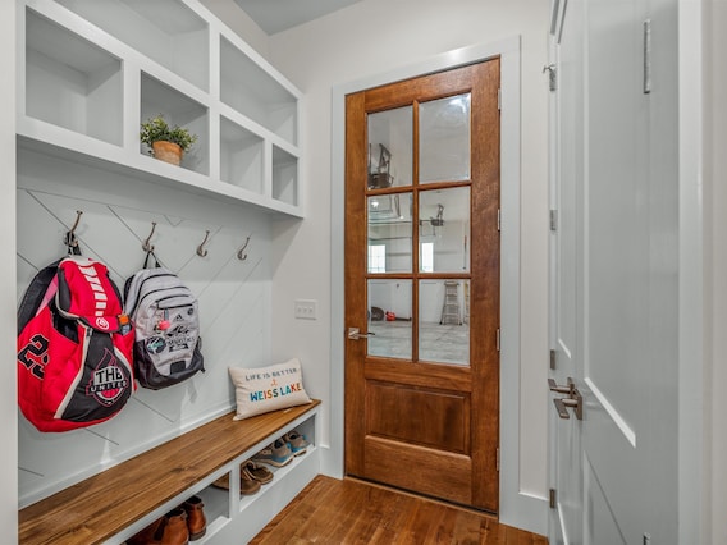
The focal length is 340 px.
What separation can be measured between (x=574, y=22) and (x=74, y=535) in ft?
6.92

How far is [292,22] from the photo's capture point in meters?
2.14

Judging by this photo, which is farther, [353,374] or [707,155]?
[353,374]

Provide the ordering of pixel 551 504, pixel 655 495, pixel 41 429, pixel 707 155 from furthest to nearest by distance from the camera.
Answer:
1. pixel 551 504
2. pixel 41 429
3. pixel 655 495
4. pixel 707 155

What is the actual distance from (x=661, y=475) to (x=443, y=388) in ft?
4.28

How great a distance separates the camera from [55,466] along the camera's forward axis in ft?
3.97

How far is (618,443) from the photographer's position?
0.62 metres

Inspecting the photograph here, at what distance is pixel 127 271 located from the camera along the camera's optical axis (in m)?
1.43

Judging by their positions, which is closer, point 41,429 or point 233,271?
point 41,429

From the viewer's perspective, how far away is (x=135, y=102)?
1199mm

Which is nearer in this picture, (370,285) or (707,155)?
(707,155)

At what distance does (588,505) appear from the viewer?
2.74ft

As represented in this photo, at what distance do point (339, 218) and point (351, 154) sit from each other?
0.37 metres

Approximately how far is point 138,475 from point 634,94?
6.03 feet

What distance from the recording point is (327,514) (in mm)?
1655

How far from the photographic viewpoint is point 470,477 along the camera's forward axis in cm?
165

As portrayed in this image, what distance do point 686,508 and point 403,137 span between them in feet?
5.87

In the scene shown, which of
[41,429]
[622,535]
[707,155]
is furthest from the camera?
[41,429]

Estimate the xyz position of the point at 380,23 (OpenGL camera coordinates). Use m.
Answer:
(0.10, 1.41, -1.92)

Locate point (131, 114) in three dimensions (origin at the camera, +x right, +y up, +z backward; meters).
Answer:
(-0.79, 0.54, -1.18)

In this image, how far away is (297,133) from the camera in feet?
6.82

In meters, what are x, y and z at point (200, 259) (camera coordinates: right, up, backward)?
(-0.82, 0.07, -1.75)

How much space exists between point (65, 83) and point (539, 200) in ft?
6.34
